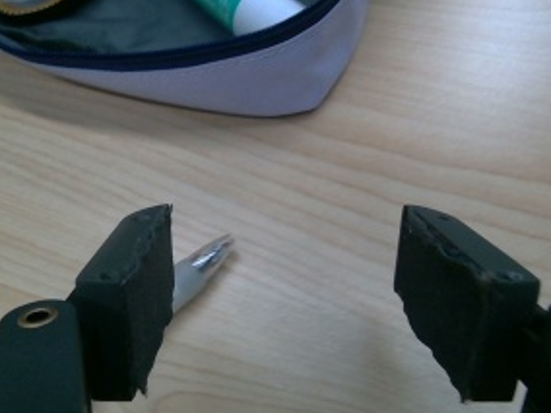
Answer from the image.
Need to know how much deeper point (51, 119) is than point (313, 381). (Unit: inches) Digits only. 2.4
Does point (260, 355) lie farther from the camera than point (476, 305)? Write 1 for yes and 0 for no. 1
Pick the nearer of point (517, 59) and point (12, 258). point (12, 258)
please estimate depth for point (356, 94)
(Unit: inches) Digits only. 7.1
